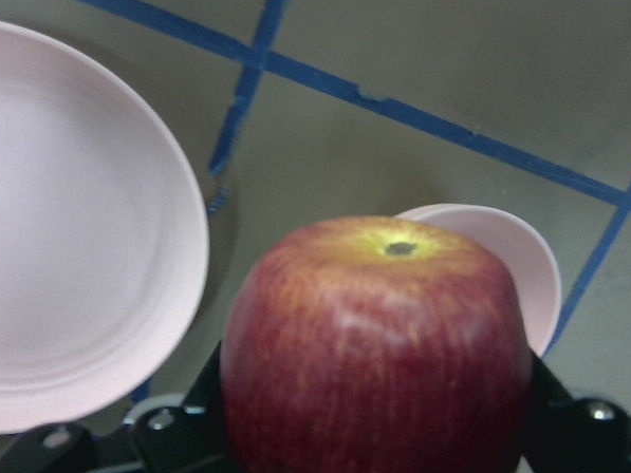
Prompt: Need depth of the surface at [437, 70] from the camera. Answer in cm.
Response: 25.9cm.

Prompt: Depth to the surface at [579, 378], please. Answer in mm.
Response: 341mm.

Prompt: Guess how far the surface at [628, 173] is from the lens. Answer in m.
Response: 0.295m.

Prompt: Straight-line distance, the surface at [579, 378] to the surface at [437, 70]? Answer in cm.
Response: 23.8cm.

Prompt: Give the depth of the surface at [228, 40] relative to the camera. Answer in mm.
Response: 240mm.

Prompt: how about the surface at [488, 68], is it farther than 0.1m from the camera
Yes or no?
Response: Yes.

